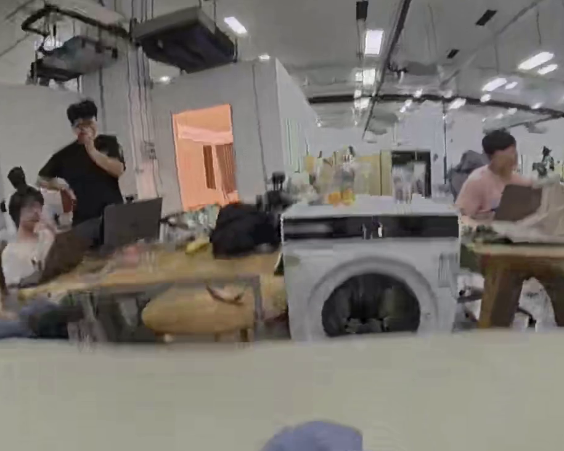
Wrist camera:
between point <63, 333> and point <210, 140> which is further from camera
point <210, 140>

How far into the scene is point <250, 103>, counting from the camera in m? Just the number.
5.92

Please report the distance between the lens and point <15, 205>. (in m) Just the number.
1.68

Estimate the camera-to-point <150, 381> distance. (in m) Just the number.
0.70

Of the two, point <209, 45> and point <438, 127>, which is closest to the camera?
point <209, 45>

